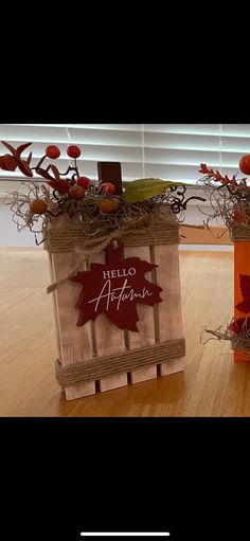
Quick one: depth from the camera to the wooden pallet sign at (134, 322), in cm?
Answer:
~76.2 centimeters
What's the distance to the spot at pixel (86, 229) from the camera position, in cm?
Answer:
~73.1 centimeters
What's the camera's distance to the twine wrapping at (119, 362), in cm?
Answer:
~75.7 centimeters
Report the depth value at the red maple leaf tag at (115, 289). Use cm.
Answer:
~74.9 centimeters
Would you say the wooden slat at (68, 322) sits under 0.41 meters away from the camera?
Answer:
No
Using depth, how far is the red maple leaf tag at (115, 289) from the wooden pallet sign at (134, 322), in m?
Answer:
~0.041 meters
